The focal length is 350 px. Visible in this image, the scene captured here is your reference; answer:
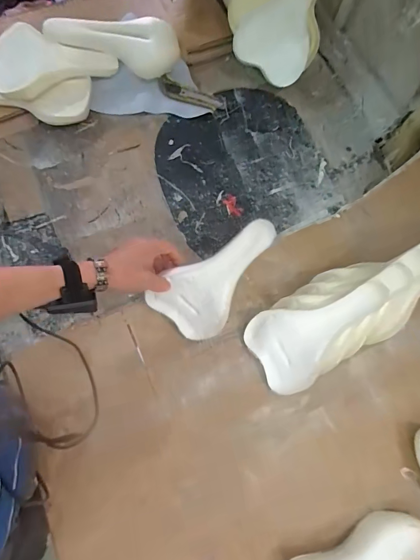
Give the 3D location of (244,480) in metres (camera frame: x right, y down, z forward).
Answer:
(0.058, 0.334, 0.580)

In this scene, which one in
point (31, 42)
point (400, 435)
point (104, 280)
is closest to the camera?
point (104, 280)

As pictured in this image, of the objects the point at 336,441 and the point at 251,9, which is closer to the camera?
the point at 336,441

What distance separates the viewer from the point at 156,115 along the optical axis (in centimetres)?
75.5

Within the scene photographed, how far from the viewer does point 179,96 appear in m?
0.758

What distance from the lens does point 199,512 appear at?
0.560m

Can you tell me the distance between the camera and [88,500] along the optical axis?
56.5 cm

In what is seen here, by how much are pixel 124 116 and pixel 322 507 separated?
0.836 metres

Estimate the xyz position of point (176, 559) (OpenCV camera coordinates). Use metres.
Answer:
(-0.051, 0.431, 0.538)

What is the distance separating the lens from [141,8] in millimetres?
832

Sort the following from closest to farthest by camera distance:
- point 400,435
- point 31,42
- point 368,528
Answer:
point 368,528 < point 400,435 < point 31,42

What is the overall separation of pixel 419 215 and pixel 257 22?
51.8cm

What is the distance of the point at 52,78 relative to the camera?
699 mm

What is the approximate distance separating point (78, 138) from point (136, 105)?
0.144m

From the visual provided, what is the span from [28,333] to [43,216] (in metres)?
0.233

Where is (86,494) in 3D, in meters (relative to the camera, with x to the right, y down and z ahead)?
(-0.201, 0.348, 0.567)

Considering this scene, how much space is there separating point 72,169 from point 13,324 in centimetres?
33.1

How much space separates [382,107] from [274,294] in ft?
1.571

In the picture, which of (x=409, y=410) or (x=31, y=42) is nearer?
(x=409, y=410)

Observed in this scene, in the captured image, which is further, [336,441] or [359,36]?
[359,36]

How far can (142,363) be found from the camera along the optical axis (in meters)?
0.640

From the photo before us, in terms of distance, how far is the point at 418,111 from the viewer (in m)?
0.706

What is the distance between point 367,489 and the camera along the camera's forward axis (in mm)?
585
